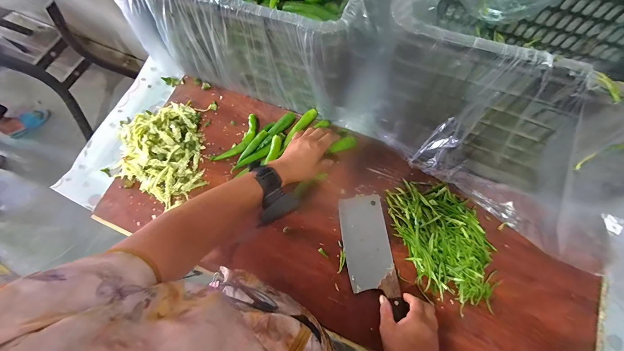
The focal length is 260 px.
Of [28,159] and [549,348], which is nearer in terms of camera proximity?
[549,348]

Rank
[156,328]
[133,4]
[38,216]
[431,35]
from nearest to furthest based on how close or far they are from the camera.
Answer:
[156,328] → [431,35] → [133,4] → [38,216]

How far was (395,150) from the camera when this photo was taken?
1.926 ft

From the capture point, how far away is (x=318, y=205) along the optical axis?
1.789 ft

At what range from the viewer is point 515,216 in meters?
0.514

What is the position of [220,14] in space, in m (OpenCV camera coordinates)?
(-0.144, -0.255, 0.415)

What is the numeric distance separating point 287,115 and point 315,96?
3.32 inches

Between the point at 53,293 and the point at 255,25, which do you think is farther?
the point at 255,25

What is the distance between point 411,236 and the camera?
0.513 meters

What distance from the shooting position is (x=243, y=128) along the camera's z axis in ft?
2.035

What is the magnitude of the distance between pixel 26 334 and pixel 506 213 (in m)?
0.661

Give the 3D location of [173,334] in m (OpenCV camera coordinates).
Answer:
(-0.115, 0.132, 0.218)

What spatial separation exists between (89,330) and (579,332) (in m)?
0.706

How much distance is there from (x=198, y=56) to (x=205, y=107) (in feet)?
0.387

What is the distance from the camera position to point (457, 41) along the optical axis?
0.332 m

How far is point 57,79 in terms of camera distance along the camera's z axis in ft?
3.941

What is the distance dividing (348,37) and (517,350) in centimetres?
62.4

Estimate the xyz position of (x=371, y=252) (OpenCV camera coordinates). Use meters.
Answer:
(0.116, 0.150, 0.516)

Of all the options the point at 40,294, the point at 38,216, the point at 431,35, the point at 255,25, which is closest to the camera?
the point at 40,294

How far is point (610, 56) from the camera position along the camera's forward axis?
550 mm

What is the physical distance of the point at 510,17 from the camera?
53.9 cm

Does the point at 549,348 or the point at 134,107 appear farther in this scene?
the point at 134,107

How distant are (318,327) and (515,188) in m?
0.455
